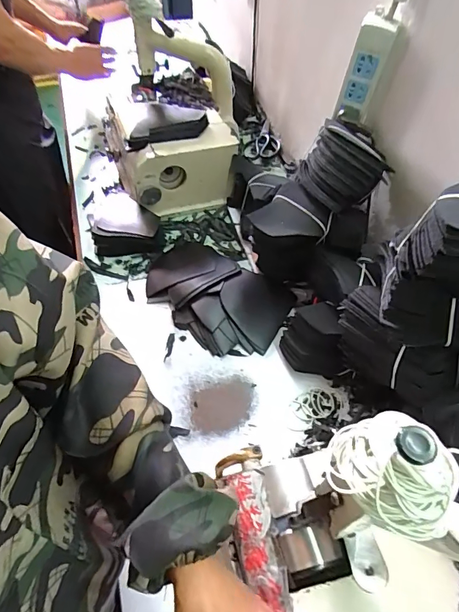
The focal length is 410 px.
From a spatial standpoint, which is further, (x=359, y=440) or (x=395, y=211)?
(x=395, y=211)

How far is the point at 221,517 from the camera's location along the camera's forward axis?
31.5 cm

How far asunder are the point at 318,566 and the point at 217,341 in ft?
1.257

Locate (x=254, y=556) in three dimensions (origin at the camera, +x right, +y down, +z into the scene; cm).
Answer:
(2.5, 24.8, 40.4)

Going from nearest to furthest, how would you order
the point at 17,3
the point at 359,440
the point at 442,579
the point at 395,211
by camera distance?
the point at 359,440 < the point at 442,579 < the point at 395,211 < the point at 17,3

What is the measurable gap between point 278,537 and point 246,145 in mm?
936

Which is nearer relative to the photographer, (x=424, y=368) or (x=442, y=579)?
(x=442, y=579)

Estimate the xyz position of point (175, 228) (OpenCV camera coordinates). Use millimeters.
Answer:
(-117, -165, 888)

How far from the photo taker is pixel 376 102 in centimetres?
73.9

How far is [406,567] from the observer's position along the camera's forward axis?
15.74 inches

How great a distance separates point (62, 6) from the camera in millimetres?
2292

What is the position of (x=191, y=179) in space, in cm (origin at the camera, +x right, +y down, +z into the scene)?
(-7.9, -26.5, 87.2)

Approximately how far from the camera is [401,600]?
0.384 metres

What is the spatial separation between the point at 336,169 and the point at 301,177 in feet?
0.242

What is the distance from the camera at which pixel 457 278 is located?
43.0 centimetres

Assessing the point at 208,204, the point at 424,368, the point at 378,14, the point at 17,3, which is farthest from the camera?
the point at 17,3

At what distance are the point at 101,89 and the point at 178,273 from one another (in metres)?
0.774

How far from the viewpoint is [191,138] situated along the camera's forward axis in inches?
32.68

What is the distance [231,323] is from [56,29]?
0.921 meters

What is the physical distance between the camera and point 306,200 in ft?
2.192

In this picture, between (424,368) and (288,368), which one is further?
(288,368)

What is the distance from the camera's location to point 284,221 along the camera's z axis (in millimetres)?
653

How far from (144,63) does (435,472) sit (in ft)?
3.082
